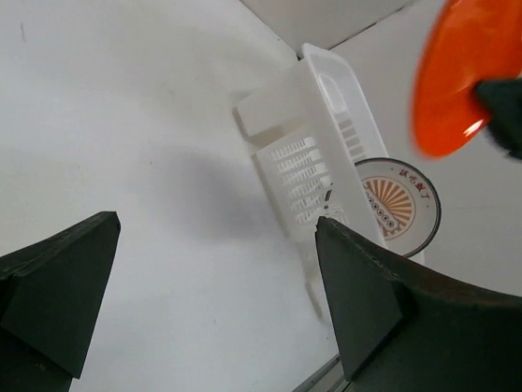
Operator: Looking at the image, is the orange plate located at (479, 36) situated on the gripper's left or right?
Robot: right
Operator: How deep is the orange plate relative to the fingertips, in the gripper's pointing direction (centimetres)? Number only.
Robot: 14.1
